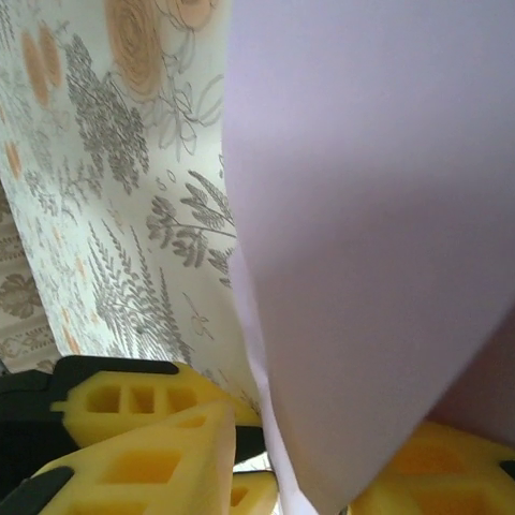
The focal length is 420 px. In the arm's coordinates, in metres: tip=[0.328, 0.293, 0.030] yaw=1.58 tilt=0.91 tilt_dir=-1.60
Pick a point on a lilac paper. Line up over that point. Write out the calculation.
Lilac paper: at (417, 147)
Where the gripper would land: (288, 414)
Error right in the picture ≈ 0.019 m
Error up in the picture ≈ 0.060 m
Picture right, in the arm's axes = (cos(yaw), sin(yaw)) = (cos(1.58), sin(1.58)) = (-0.009, 1.000)
Picture up, in the arm's axes = (-sin(yaw), cos(yaw)) = (-1.000, -0.009)
Move = error right * picture right + error up * picture up = 0.019 * (-0.009, 1.000) + 0.060 * (-1.000, -0.009) = (-0.060, 0.018) m
Target = tip + move = (0.328, 0.293) + (-0.060, 0.018) = (0.268, 0.311) m
Length of the move = sqrt((-0.060)^2 + 0.018^2) = 0.063 m
Lined up to begin with (within 0.02 m)? 0.063 >= 0.02, so no
